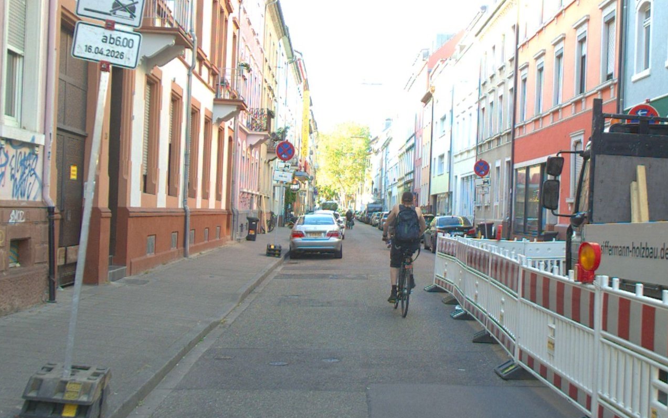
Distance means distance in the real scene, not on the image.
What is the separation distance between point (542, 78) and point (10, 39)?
2719 centimetres

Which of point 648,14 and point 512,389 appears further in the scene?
point 648,14

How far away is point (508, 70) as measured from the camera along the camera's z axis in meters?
40.2

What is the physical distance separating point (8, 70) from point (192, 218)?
12.9 metres

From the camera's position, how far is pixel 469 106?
5088 centimetres

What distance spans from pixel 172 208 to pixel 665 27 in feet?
42.1

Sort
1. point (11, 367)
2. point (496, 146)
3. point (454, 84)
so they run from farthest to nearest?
point (454, 84) → point (496, 146) → point (11, 367)

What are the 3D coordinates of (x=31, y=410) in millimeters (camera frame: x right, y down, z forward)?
(-2052, 1302, 5802)

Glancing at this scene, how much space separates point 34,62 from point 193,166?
1285 cm

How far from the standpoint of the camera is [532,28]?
3552 cm

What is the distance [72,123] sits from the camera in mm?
13080

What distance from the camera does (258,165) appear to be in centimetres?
4229

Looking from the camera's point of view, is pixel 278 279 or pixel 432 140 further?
pixel 432 140

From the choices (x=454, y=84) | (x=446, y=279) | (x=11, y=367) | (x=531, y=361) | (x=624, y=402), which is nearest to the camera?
(x=624, y=402)

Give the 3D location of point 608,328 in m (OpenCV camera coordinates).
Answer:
(1.93, 0.80, 5.90)

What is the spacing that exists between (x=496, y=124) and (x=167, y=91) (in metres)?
26.5

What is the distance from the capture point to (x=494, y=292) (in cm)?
1016

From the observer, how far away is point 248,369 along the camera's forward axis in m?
8.09

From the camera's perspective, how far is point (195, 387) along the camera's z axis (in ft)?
24.0

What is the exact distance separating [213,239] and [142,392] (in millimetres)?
19989

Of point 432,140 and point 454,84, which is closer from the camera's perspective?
point 454,84

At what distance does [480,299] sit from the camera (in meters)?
11.2

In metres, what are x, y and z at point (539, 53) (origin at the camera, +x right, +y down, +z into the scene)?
(8.22, -5.95, 33.74)
